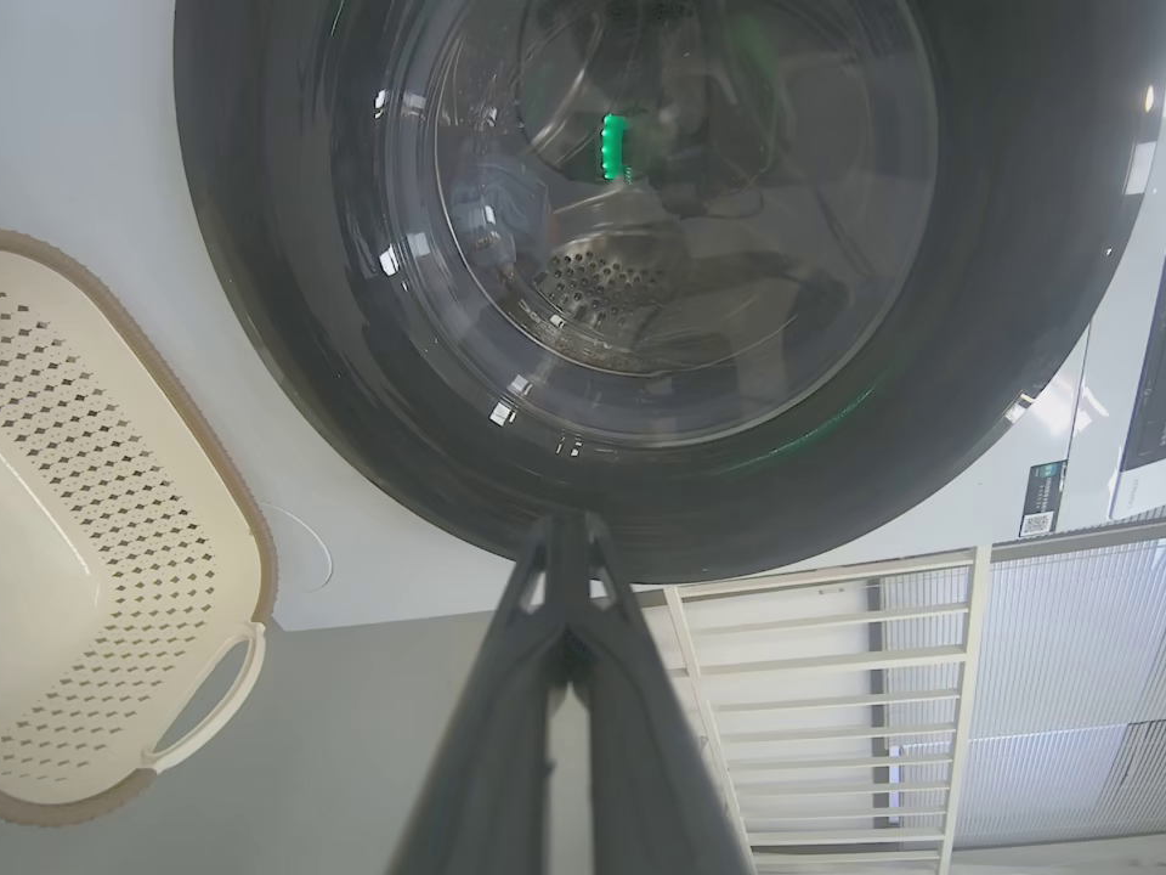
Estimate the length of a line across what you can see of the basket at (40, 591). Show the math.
True size ≈ 29.5 cm
Edges: (40, 243), (40, 824)
Size in pixels = 824 − 243 = 581 px
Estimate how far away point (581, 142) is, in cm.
31.2
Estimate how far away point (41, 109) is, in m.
0.314
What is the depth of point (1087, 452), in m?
0.371
